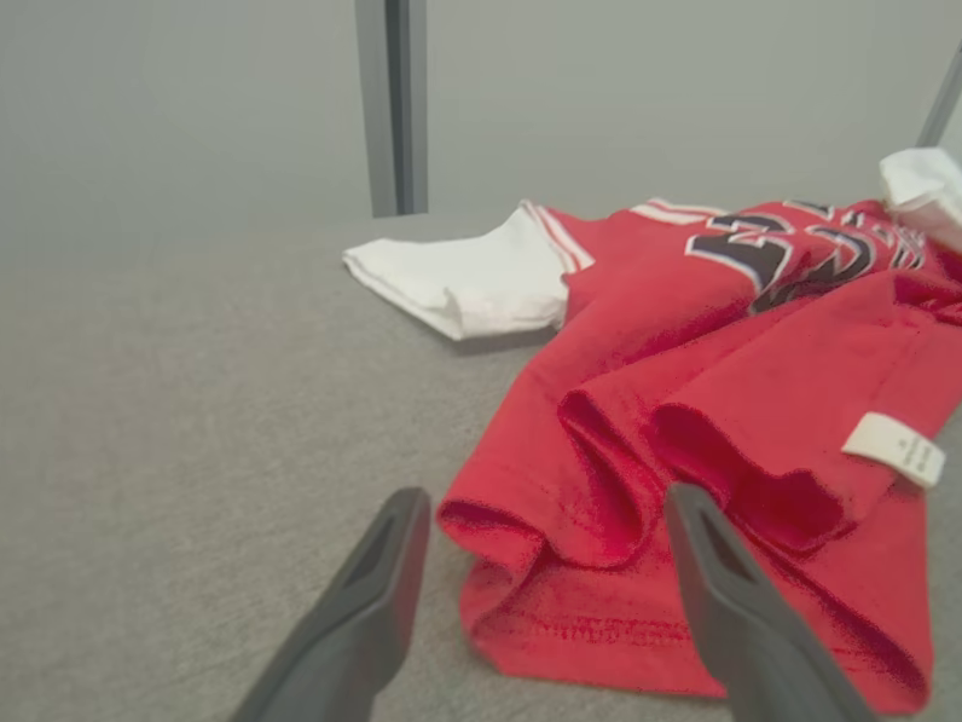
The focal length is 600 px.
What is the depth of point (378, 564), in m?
0.09
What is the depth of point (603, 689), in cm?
14.3
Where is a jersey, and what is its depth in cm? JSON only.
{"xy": [775, 318], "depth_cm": 24.2}
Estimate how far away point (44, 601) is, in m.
0.14
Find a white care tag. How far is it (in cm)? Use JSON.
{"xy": [881, 439], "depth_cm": 19.8}
